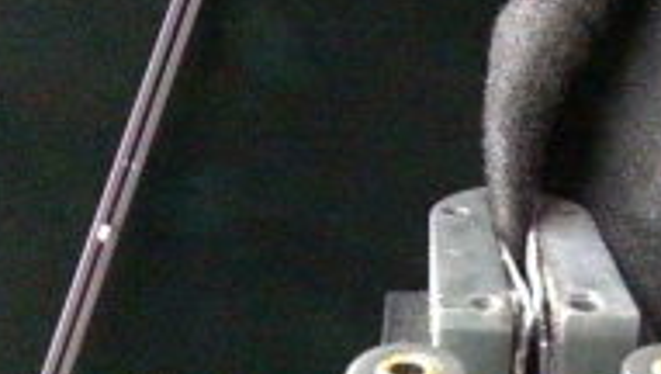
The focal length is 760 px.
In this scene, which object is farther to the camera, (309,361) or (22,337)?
(309,361)

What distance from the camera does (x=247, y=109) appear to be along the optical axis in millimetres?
1205

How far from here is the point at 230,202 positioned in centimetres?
122.3

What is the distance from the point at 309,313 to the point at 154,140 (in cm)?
37.5

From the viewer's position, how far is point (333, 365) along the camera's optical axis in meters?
1.300

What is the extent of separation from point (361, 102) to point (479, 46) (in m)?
0.223

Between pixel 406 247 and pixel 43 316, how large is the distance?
57.4 cm

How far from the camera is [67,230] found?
1183 millimetres

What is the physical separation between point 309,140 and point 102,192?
32.0cm

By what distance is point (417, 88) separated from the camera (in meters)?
1.248

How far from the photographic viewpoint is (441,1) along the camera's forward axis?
123.4cm

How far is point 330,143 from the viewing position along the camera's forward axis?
1.238m

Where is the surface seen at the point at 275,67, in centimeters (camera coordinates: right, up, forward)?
(-8.1, 18.6, 120.4)

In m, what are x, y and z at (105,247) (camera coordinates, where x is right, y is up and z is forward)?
(-0.327, -0.091, 1.169)

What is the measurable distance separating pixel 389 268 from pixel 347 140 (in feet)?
0.761

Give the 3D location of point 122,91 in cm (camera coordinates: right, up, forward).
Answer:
(-29.9, 13.9, 116.4)

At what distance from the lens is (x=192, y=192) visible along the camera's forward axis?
47.60 inches

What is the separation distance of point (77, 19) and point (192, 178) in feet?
0.911

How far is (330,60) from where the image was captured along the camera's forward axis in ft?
3.994

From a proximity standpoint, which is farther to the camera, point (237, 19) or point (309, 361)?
point (309, 361)
